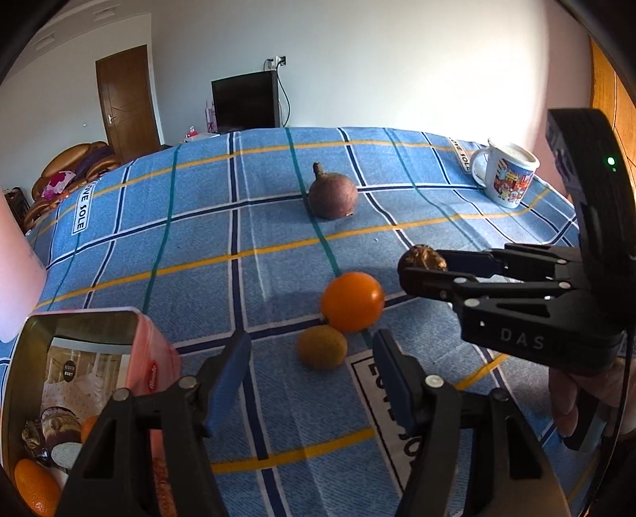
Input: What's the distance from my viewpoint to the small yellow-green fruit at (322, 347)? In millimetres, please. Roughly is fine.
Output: 122 mm.
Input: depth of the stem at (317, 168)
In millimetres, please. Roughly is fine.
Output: 213 mm.
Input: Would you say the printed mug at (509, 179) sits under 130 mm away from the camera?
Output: No.
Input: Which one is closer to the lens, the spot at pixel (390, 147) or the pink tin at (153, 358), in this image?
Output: The pink tin at (153, 358).
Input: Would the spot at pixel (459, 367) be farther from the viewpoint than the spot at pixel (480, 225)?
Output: No.
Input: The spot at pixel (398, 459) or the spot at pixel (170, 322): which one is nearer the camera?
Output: The spot at pixel (398, 459).
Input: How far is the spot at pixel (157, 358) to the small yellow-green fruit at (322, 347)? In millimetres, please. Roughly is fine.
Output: 89 mm.
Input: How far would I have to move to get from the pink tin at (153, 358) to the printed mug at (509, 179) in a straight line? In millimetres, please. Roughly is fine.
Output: 458 mm.
